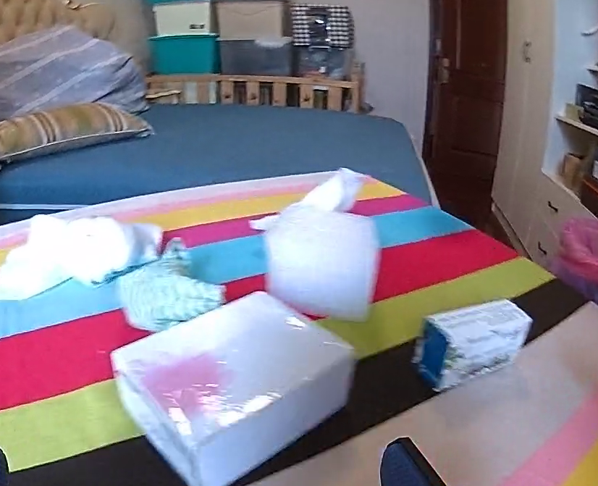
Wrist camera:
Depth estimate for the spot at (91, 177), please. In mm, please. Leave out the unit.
1045
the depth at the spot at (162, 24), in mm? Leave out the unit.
3239
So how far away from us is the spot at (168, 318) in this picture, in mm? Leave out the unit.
223
